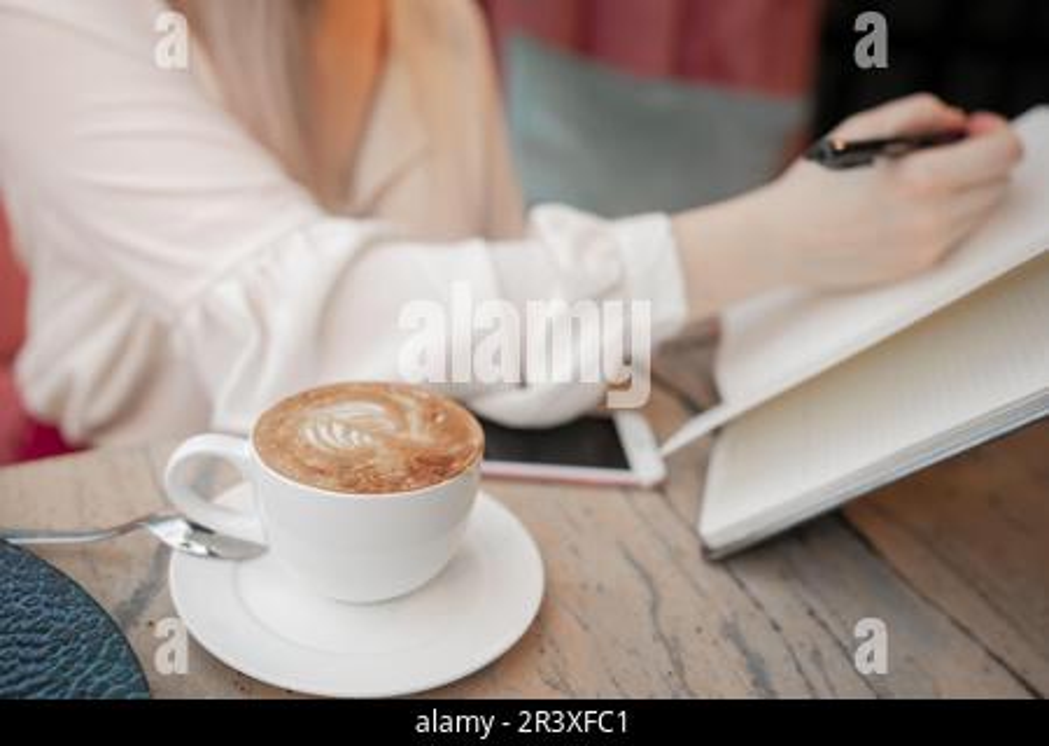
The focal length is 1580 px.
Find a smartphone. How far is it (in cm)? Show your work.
Pixel: (576, 451)
Edge pixels: (486, 451), (658, 453)
Span in pixels = sqrt((658 - 486)^2 + (453 - 451)^2) = 172 px
True span ≈ 8.5 cm
Distance = focal length * true span / span in pixels = 1580 * 8.5 / 172 = 78.1 cm
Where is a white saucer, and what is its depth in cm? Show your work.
Pixel: (367, 630)
Edge pixels: (189, 630), (539, 597)
Span in pixels = sqrt((539 - 189)^2 + (630 - 597)^2) = 352 px
True span ≈ 13.9 cm
Distance = focal length * true span / span in pixels = 1580 * 13.9 / 352 = 62.4 cm
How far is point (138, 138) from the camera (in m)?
0.814
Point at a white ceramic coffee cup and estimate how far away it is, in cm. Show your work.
Pixel: (332, 523)
Edge pixels: (164, 483), (455, 549)
Span in pixels = sqrt((455 - 164)^2 + (549 - 483)^2) = 298 px
True span ≈ 11.6 cm
Distance = focal length * true span / span in pixels = 1580 * 11.6 / 298 = 61.5 cm
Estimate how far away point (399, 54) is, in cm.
110.1
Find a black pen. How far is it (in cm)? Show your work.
Pixel: (875, 148)
Edge pixels: (807, 157), (963, 136)
Span in pixels = sqrt((963 - 807)^2 + (157 - 136)^2) = 157 px
True span ≈ 8.0 cm
Distance = focal length * true span / span in pixels = 1580 * 8.0 / 157 = 80.5 cm
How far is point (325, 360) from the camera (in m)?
0.801
